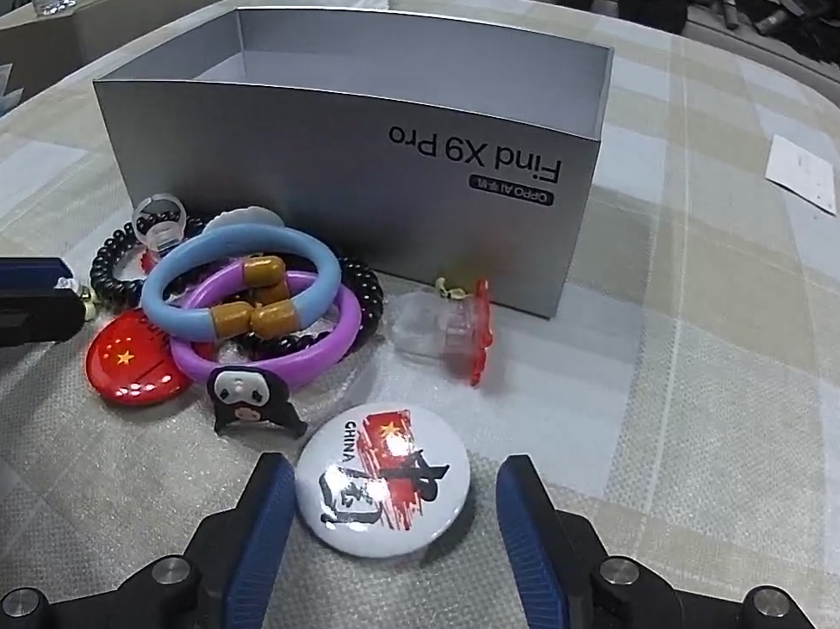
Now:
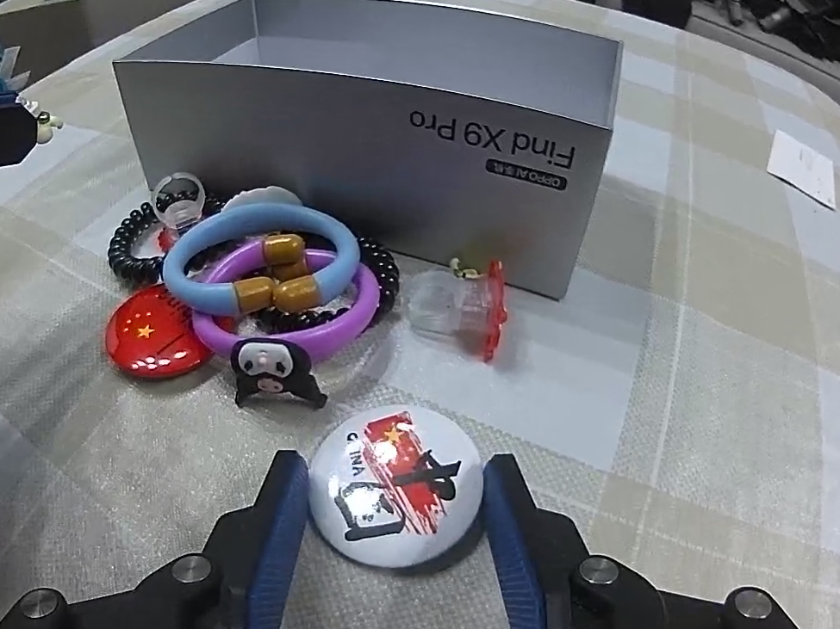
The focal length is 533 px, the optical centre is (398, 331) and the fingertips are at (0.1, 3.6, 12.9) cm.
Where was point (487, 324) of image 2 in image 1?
[472, 346]
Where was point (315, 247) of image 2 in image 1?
[296, 268]
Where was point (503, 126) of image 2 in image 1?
[485, 141]
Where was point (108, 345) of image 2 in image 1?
[89, 371]
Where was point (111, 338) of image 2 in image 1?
[92, 364]
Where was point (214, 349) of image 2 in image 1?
[192, 377]
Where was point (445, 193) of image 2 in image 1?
[428, 210]
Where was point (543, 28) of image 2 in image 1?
[531, 37]
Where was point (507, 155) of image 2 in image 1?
[490, 170]
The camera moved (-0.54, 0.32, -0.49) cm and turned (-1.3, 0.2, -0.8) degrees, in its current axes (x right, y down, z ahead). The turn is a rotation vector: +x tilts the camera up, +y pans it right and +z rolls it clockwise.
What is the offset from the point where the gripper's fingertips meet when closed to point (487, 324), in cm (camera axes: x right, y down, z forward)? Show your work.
In image 1: (472, 346)
Lens distortion: small
Corrected for the turn = (472, 346) rotated by (1.3, -0.2, 0.8) degrees = (470, 335)
Disparity in x = 470 − 487 = -17 px
Pixels from centre = 470 − 398 = 72 px
Depth = (focal length × move right − pixels from centre × move ahead) / disparity = (533 × (-0.54) − 72 × (-0.49)) / (-17) = (-287.82 − (-35.28)) / (-17) = -252.54 / (-17) = 14.9 cm
Right of the camera = (x − centre x) × depth / focal length = (487 − 398) × 14.9 / 533 = 2.5 cm
Down from the camera = (y − centre y) × depth / focal length = (324 − 331) × 14.9 / 533 = -0.2 cm
From the fingertips = (right, down, depth) − fingertips = (2.5, -0.2, 14.9) − (0.1, 3.6, 12.9) = (2.4, -3.8, 2.0) cm
Would the fingertips close on that exact spot? no
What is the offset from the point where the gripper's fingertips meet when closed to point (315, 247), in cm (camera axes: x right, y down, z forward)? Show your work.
In image 1: (296, 268)
Lens distortion: small
Corrected for the turn = (296, 268) rotated by (1.3, -0.2, 0.8) degrees = (295, 254)
Disparity in x = 295 − 315 = -20 px
Pixels from centre = 295 − 398 = -103 px
Depth = (focal length × move right − pixels from centre × move ahead) / disparity = (533 × (-0.54) − (-103) × (-0.49)) / (-20) = (-287.82 − 50.47) / (-20) = -338.29 / (-20) = 16.9 cm
Right of the camera = (x − centre x) × depth / focal length = (315 − 398) × 16.9 / 533 = -2.6 cm
Down from the camera = (y − centre y) × depth / focal length = (247 − 331) × 16.9 / 533 = -2.7 cm
From the fingertips = (right, down, depth) − fingertips = (-2.6, -2.7, 16.9) − (0.1, 3.6, 12.9) = (-2.7, -6.3, 4.0) cm
Would the fingertips close on that exact spot? no
